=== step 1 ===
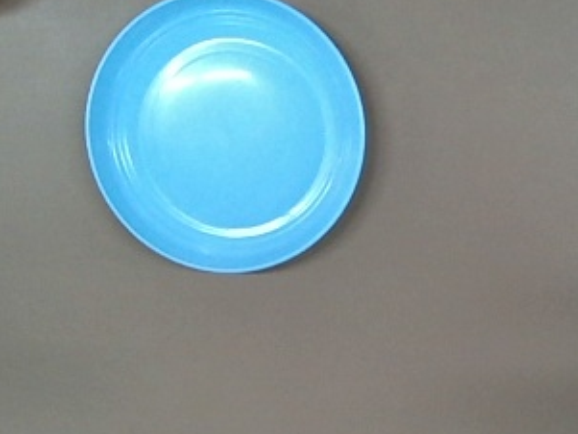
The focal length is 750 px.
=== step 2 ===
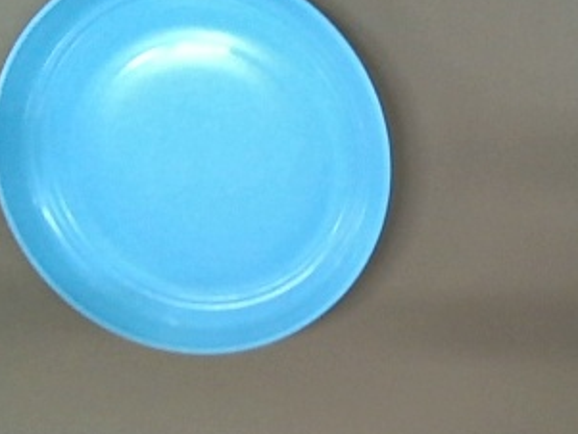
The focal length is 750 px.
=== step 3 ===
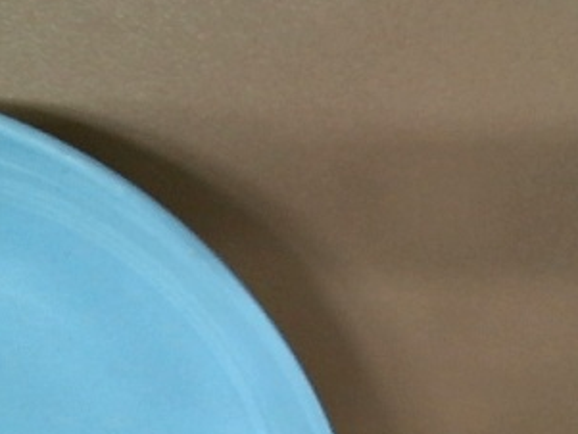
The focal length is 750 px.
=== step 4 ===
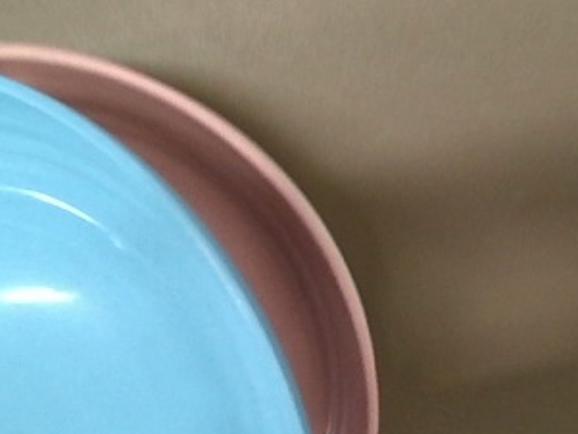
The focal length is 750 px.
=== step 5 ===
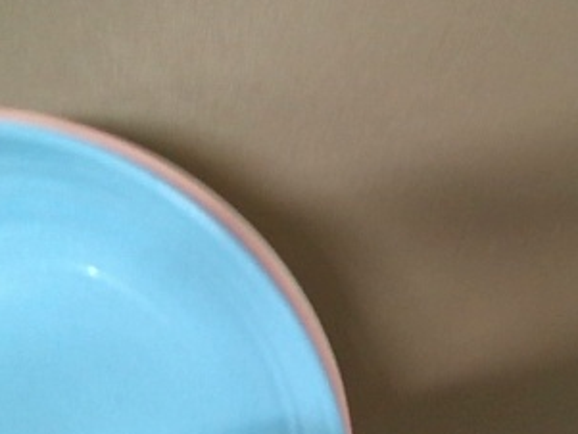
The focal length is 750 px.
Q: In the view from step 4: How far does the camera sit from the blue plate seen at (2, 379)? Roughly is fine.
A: 7 inches
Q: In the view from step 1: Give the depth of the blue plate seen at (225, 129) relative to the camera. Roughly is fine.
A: 22 inches
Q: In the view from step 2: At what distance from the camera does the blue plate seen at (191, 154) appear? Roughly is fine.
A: 16 inches
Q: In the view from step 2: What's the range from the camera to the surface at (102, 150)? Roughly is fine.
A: 16 inches
